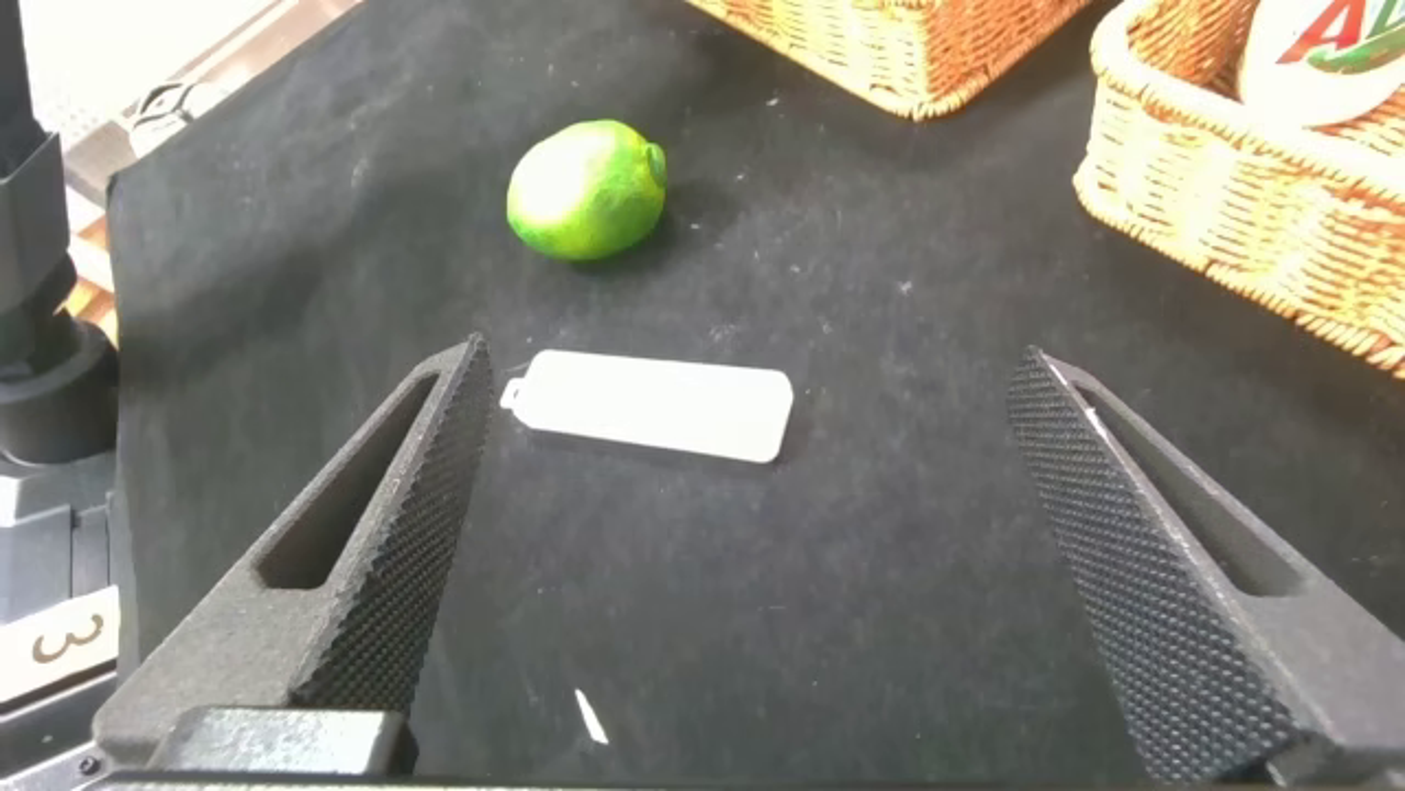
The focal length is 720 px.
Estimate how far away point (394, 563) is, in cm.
8.9
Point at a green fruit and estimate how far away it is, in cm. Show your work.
Position in the image: (587, 185)
Edges: (510, 191), (664, 191)
Size in the image = 664 - 510 = 154 px
Actual size ≈ 7.4 cm
Distance from the camera = focal length × actual size / size in the image = 720 × 7.4 / 154 = 34.6 cm
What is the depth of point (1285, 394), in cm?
23.2
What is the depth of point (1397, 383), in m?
0.221
